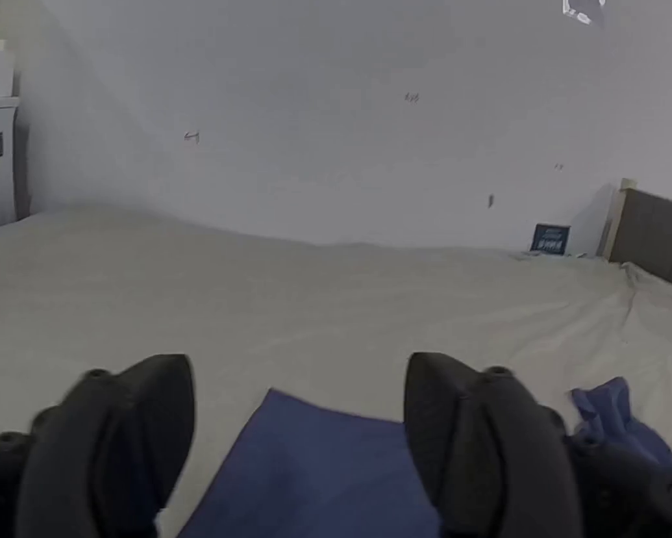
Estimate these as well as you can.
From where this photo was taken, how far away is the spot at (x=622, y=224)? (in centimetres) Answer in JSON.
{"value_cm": 115.8}
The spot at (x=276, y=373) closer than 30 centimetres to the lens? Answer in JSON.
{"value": false}
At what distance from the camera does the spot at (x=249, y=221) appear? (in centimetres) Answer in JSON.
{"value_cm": 110.2}
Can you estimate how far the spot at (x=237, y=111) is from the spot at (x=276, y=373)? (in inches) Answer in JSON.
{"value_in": 30.8}
